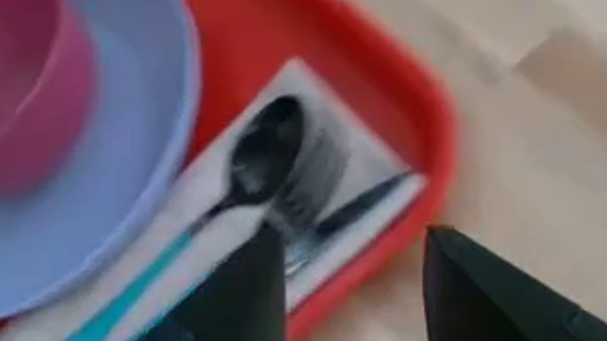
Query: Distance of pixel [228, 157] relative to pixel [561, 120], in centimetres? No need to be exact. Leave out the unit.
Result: 17
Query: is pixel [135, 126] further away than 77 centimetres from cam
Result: No.
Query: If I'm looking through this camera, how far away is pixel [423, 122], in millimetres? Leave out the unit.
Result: 332
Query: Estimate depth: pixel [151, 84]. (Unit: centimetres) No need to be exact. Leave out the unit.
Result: 42
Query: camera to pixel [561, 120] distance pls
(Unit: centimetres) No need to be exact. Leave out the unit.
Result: 32
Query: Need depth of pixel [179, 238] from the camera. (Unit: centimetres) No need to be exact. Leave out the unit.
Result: 35
